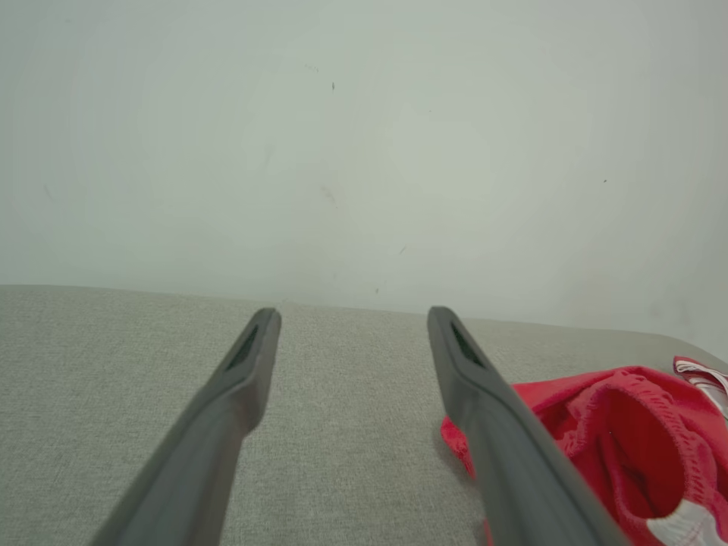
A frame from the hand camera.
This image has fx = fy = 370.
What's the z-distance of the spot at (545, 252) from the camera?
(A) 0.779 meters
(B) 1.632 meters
A
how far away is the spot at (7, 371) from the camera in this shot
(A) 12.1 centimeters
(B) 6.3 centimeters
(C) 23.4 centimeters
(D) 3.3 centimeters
C
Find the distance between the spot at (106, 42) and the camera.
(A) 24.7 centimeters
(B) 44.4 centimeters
B
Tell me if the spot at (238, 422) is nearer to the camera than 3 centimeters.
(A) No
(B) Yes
A
